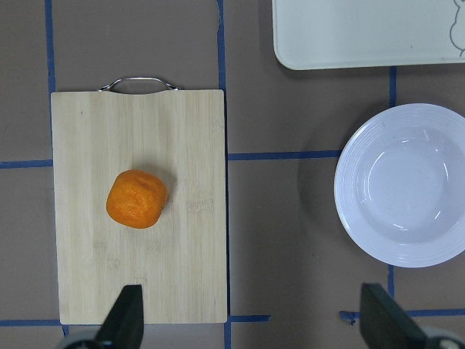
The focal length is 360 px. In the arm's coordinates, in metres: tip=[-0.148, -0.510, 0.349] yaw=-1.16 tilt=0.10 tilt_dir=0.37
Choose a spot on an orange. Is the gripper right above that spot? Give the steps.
Orange: pixel (135, 198)
Where the gripper would land: (230, 201)
Offset right in the image ≈ -0.117 m
Offset up in the image ≈ 0.015 m
Image right, in the arm's axes = (cos(yaw), sin(yaw)) = (cos(-1.16), sin(-1.16)) = (0.399, -0.917)
Image up, in the arm's axes = (-sin(yaw), cos(yaw)) = (0.917, 0.399)
Move = offset right × image right + offset up × image up = -0.117 × (0.399, -0.917) + 0.015 × (0.917, 0.399) = (-0.033, 0.113) m
Goal = tip + move = (-0.148, -0.510) + (-0.033, 0.113) = (-0.181, -0.397) m
Distance to move = √((-0.033)² + 0.113²) = 0.118 m
Lined up (within 0.02 m)? 0.118 ≥ 0.02, so no
